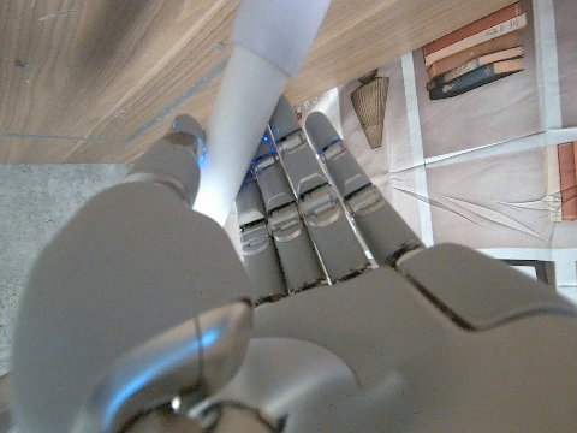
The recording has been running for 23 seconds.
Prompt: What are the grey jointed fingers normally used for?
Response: Gripping and holding things

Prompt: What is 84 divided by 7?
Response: 84 divided by 7 is 12.

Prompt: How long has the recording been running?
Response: It has been running for 23 seconds.

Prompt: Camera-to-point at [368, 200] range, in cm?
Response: The point at [368, 200] sits about 11.7 centimetres away.

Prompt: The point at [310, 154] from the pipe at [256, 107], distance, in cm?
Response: Approximately 3.1 centimetres.

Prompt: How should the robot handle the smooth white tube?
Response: Close the fingers and thumb around it firmly but gently so it doesn't slip.

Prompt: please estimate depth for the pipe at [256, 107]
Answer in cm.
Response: The depth is 12.2 centimetres.

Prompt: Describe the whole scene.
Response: A grey robotic hand with jointed fingers reaches forward beside a smooth white tube. Behind it are a wood-grain surface and a creased sheet printed with pictures of shelves, books and a vase. Small blue lights or reflections show on the hand.

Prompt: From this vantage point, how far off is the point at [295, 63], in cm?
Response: Depth: 12.0 centimetres.

